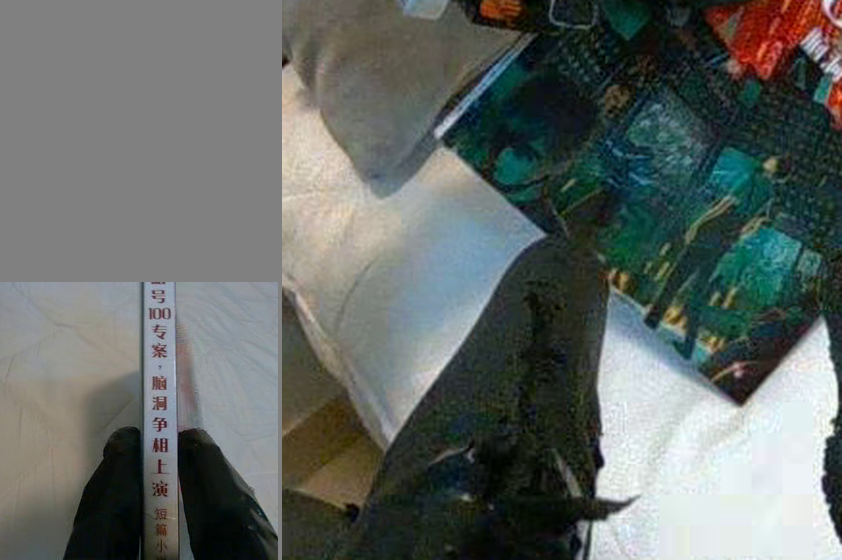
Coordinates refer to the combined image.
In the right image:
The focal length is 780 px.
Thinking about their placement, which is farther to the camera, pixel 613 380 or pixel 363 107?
pixel 363 107

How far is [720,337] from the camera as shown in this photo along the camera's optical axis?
10.68 inches

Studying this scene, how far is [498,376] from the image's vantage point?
7.3 cm

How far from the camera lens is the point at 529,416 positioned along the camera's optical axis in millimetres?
69

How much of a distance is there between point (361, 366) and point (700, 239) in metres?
0.173

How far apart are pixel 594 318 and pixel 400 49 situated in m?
0.291

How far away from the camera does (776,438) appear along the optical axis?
249mm

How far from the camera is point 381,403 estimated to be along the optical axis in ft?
1.140

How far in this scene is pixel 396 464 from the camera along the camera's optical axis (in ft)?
0.227

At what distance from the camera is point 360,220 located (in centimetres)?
39.0

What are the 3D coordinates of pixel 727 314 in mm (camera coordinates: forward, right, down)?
(272, 58, 12)

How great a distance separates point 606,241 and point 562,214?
18 millimetres

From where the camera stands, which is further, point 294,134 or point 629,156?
point 294,134

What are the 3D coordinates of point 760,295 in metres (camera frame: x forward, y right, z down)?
(0.271, 0.070, 0.006)

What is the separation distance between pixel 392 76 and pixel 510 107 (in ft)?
0.413

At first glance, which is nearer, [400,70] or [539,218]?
[539,218]

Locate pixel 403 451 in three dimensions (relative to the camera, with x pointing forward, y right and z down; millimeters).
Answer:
(70, -13, 14)

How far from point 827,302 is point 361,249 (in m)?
0.314

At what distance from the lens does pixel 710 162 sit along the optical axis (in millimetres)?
265

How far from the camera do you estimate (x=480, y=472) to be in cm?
6.5

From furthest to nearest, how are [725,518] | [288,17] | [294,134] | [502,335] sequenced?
[294,134]
[288,17]
[725,518]
[502,335]

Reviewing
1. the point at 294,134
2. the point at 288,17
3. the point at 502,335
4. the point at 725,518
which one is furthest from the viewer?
the point at 294,134

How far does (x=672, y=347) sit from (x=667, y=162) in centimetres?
6.5
